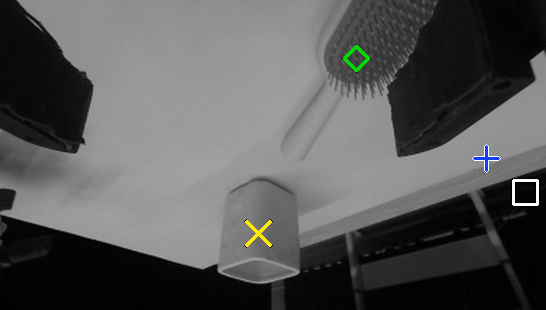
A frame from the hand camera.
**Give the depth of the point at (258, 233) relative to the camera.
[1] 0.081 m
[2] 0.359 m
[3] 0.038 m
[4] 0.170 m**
[2]

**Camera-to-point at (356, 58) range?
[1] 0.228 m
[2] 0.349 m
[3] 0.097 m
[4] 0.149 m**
[1]

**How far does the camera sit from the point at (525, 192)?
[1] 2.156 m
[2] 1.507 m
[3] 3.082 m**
[2]

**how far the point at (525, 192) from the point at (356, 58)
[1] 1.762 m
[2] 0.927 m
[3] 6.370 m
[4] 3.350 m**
[1]

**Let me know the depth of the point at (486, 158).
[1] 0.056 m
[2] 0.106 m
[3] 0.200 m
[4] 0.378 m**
[4]

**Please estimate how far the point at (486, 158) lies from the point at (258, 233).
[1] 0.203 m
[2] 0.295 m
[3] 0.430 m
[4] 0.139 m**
[2]

